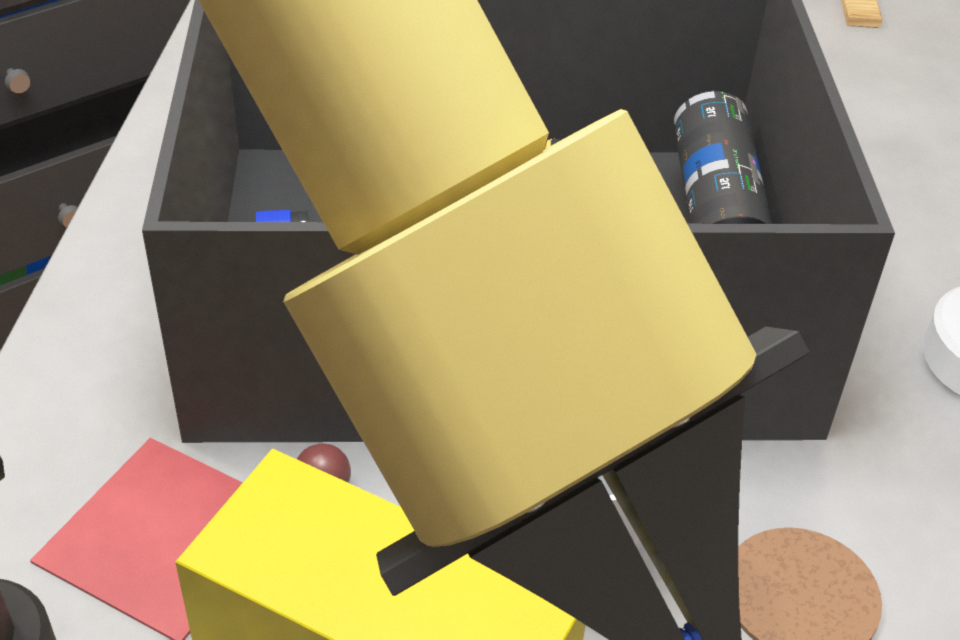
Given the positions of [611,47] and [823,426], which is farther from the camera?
[611,47]

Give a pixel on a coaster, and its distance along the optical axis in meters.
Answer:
(805, 588), 0.742 meters

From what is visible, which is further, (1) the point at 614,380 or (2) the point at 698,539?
(2) the point at 698,539

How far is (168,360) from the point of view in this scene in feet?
2.484

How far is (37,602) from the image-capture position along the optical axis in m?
0.684

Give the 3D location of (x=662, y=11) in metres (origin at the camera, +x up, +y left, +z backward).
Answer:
(0.221, -0.130, -0.943)

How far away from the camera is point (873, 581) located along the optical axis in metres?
0.746

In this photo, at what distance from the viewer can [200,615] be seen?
0.661m

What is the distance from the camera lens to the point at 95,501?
0.770m

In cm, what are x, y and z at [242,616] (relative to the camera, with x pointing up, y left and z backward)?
(-14.4, 11.5, -63.9)

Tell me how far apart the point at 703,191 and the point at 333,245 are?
294 mm

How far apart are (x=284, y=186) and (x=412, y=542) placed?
2.392 feet

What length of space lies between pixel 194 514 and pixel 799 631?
1.141 feet

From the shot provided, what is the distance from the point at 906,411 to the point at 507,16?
387mm

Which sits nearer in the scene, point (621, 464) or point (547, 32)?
point (621, 464)

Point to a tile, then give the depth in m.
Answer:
(139,535), 0.753 m

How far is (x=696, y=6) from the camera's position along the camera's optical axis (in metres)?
0.942

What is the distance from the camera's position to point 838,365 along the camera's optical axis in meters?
0.779

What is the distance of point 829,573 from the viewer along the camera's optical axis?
74.9 centimetres
